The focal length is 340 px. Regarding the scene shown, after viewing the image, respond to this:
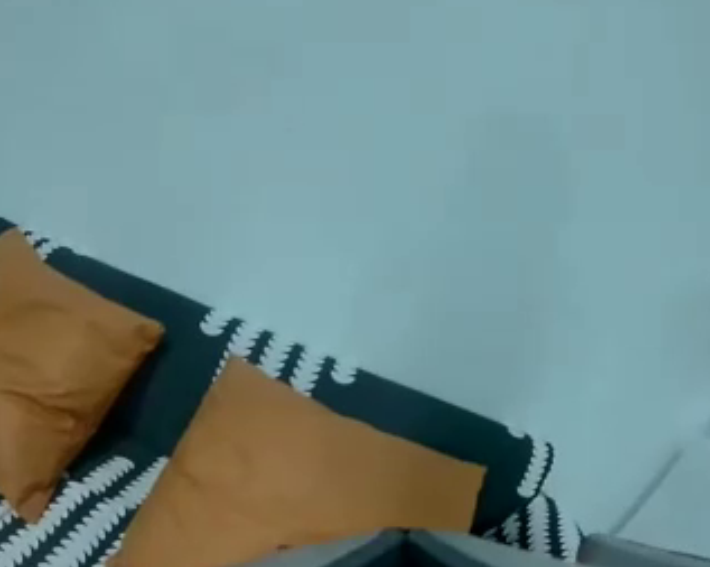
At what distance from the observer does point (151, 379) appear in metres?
0.60

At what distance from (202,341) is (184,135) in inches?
15.60

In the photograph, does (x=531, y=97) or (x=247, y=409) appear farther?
(x=531, y=97)

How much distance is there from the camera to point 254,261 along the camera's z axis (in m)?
0.65

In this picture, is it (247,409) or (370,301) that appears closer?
(247,409)

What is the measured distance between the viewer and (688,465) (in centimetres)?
53.5

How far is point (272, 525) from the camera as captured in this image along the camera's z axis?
37.2 centimetres

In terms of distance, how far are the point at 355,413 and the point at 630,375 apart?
617mm

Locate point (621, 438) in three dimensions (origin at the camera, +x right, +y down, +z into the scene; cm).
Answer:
(63.5, 34.4, 59.4)

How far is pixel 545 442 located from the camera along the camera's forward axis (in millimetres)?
608

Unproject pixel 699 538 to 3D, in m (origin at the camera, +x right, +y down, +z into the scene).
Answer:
(0.835, 0.578, 0.405)

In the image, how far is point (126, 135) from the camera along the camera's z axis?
0.65 metres

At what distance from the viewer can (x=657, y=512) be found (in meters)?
0.54

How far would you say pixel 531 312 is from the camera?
600mm

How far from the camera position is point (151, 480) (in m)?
0.52

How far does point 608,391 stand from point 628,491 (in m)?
0.35

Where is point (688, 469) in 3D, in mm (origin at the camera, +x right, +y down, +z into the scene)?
(862, 439, 529)

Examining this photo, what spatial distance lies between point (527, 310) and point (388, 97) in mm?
470

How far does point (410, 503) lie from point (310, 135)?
2.111 feet

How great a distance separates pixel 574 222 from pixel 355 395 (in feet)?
1.76
